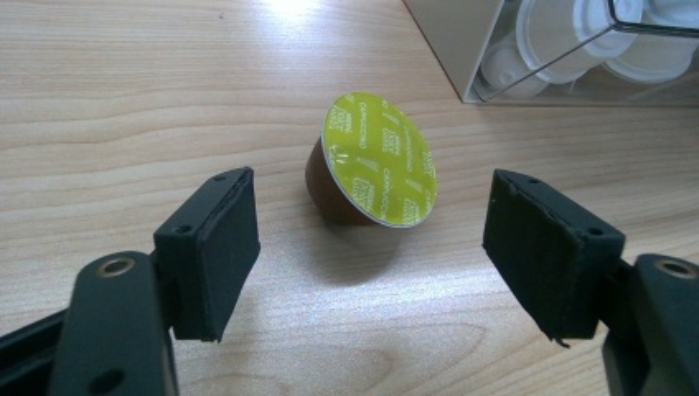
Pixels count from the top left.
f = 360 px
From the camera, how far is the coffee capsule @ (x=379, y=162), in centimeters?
12.6 cm

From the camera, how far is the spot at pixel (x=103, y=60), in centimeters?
17.7 cm

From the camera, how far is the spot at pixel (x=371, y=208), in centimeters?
11.8 cm

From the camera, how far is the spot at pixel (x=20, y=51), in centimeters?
17.0 cm

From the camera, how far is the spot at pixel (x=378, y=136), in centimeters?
13.1 cm

